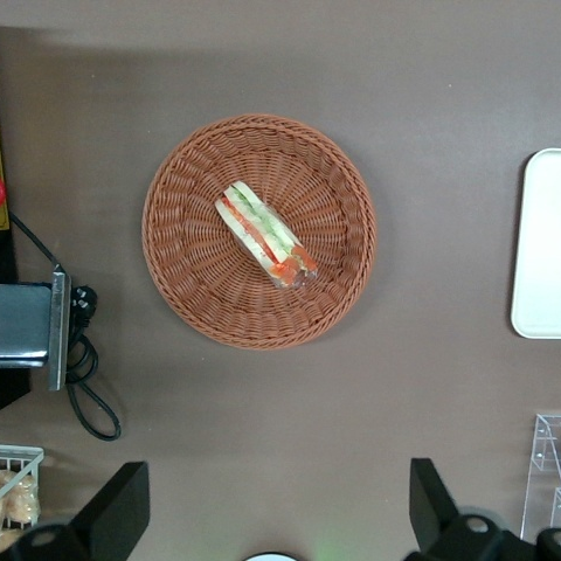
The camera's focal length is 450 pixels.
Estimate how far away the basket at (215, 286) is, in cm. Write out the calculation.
Physical span ≈ 29.1 cm
Opposite edges: (259, 115), (259, 348)
Span in pixels = 348 - 115 = 233 px
Distance from the camera = focal length * physical span / span in pixels = 450 * 29.1 / 233 = 56.2 cm
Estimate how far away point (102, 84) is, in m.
0.580
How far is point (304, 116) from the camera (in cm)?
59.6
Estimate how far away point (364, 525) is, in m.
0.711
